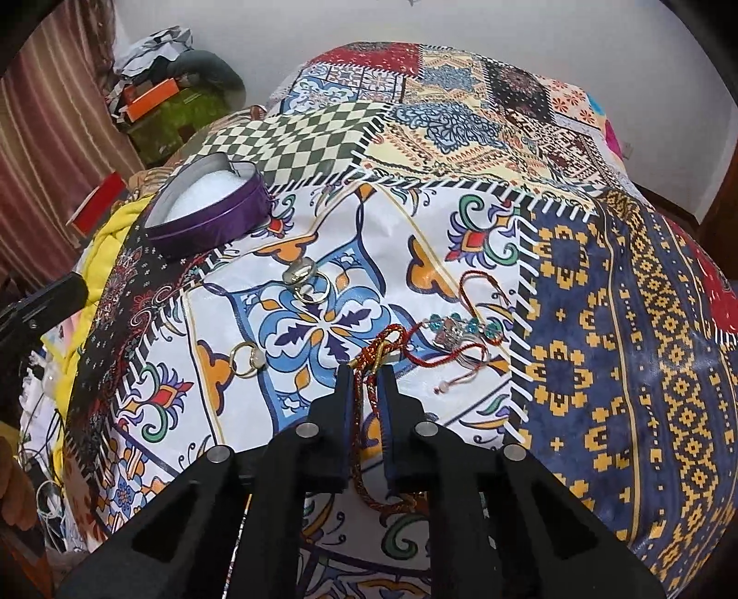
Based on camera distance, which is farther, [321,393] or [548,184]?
[548,184]

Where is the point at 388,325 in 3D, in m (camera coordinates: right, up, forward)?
(0.015, -0.011, 0.145)

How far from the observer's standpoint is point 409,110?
0.20 m

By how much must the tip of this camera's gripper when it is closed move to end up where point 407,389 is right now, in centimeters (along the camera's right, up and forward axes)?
(1.9, 0.0, -1.1)

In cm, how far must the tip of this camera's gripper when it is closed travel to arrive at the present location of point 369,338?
2.2

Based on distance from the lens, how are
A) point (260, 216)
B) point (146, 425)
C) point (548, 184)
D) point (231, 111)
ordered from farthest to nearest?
1. point (231, 111)
2. point (260, 216)
3. point (548, 184)
4. point (146, 425)

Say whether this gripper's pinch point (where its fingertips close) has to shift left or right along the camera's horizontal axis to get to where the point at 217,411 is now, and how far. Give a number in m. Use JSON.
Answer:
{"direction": "left", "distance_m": 0.070}

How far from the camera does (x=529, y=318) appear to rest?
0.13 metres

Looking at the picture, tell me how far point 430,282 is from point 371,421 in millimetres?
80

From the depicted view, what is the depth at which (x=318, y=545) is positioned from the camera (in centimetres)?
8.2

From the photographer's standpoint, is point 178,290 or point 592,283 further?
point 178,290

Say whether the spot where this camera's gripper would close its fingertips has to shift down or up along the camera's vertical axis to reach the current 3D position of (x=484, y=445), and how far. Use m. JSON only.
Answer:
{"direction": "down", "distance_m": 0.023}

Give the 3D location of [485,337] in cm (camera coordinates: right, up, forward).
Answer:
(6.3, -1.7, 13.2)

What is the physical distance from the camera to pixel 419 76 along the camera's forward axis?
435 mm

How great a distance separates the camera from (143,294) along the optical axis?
0.555 feet

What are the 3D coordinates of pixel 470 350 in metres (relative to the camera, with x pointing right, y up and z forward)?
(0.053, -0.022, 0.129)

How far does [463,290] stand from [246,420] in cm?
12.6

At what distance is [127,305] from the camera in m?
0.16

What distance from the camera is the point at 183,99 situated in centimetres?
93.7

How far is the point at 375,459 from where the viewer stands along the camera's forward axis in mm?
102

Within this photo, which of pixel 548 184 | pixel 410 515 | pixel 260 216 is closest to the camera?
pixel 410 515

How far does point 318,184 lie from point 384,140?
61 mm

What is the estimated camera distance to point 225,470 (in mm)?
58

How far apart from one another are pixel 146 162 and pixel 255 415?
5.980 feet

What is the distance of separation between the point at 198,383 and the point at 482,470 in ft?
0.44

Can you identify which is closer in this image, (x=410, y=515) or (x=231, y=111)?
(x=410, y=515)

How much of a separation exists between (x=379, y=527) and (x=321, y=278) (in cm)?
13.0
